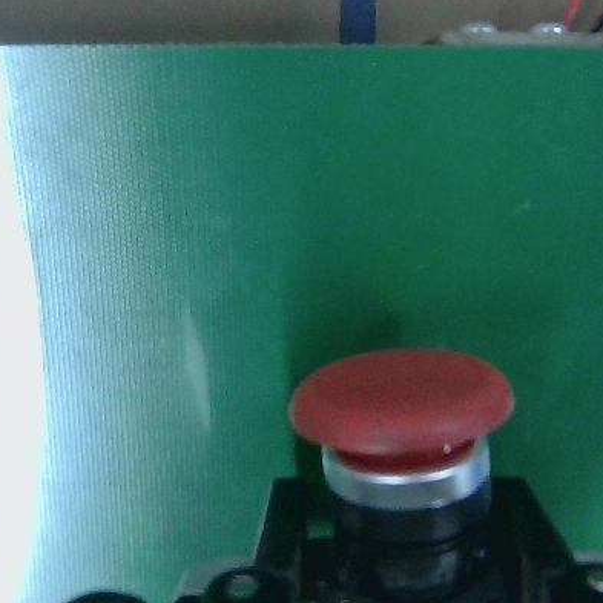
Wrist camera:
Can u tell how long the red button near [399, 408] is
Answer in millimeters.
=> Estimated 41 millimeters.
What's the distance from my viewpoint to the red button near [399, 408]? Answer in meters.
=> Roughly 0.125 meters from the viewpoint.
